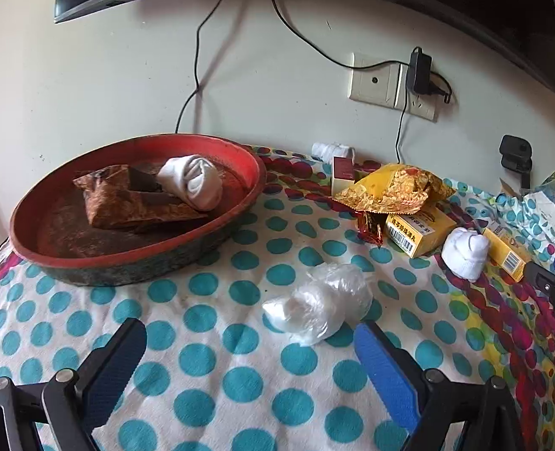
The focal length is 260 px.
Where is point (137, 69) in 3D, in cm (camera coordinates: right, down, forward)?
(-25.4, -30.6, 38.1)

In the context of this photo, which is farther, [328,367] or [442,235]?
[442,235]

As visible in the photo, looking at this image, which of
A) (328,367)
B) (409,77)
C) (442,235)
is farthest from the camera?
(409,77)

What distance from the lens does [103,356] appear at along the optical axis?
6.5 centimetres

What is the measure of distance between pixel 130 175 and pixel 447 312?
0.346 metres

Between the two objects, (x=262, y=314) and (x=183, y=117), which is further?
(x=183, y=117)

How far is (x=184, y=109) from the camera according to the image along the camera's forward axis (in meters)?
0.431

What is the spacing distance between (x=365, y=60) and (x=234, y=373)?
18.29 inches

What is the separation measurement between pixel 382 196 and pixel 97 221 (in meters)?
0.287

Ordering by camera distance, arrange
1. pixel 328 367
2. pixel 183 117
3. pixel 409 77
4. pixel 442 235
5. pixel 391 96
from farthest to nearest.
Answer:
1. pixel 183 117
2. pixel 391 96
3. pixel 409 77
4. pixel 442 235
5. pixel 328 367

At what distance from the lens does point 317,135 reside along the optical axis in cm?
45.0

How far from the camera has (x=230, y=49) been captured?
369 mm

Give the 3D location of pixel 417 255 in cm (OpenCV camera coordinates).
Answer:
(15.3, 3.0, 25.4)

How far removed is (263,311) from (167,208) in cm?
13.7

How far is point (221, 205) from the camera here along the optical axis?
11.64 inches

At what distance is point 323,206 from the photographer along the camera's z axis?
0.314 meters

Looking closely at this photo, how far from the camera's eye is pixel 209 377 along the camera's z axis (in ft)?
0.447

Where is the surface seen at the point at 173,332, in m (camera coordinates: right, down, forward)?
(-0.070, 0.073, 0.159)

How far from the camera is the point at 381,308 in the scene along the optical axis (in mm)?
191

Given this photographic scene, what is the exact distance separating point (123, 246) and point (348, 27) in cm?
45.9

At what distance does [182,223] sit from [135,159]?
0.744ft

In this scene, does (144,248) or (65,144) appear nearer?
(144,248)

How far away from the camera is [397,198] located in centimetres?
27.0
